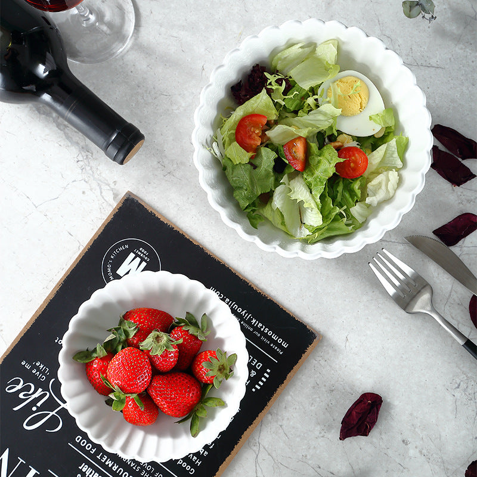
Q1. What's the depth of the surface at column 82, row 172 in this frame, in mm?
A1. around 636 millimeters

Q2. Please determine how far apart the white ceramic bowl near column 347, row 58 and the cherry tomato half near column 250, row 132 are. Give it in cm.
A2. around 10.9 centimeters

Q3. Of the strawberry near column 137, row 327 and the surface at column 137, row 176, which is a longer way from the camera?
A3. the surface at column 137, row 176

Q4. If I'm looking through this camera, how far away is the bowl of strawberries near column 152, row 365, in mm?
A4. around 537 millimeters

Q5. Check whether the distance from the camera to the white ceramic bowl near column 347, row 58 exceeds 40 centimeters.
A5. yes

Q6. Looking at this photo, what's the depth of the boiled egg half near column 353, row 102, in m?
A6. around 0.583 meters

